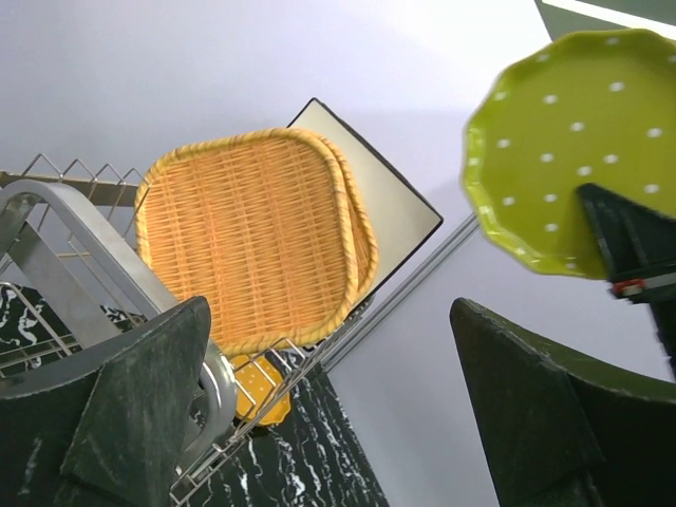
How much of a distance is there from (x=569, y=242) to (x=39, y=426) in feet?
1.230

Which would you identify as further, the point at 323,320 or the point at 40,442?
the point at 323,320

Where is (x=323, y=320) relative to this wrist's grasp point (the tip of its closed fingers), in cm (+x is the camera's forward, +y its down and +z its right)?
(21.0, 3.6, -1.2)

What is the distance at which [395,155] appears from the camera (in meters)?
0.833

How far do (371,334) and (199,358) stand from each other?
1035 mm

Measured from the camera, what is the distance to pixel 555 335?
2.818ft

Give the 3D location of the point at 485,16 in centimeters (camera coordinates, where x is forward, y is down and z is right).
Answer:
(71.6, -42.3, 25.6)

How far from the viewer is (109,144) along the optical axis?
0.592m

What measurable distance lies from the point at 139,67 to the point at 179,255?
321 millimetres

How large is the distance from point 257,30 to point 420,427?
2.851 feet

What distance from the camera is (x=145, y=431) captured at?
0.317 feet

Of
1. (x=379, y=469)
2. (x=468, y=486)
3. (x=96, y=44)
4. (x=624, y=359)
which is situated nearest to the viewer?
(x=96, y=44)

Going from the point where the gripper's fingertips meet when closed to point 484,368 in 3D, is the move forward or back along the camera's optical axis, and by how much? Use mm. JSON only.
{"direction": "back", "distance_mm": 29}

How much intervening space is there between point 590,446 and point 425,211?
40.6 cm

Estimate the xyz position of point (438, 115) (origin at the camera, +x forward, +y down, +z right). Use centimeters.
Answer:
(81.3, -28.1, 19.7)

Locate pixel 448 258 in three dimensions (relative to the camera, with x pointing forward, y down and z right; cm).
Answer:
(107.8, 0.2, 28.5)

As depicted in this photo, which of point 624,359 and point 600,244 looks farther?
point 624,359

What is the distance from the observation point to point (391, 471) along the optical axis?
0.962 m

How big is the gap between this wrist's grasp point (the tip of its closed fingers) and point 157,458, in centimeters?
7.1

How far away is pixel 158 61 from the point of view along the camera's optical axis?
21.75 inches

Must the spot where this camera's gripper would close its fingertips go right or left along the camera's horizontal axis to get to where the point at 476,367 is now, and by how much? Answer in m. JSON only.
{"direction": "right", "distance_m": 0.044}

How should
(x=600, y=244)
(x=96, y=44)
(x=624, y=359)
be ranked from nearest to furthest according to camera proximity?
(x=600, y=244)
(x=96, y=44)
(x=624, y=359)

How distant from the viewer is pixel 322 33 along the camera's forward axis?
620 mm

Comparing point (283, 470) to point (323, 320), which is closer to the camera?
point (323, 320)

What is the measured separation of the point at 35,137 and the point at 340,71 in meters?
0.453

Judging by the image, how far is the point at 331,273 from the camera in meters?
0.365

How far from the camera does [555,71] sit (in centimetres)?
33.8
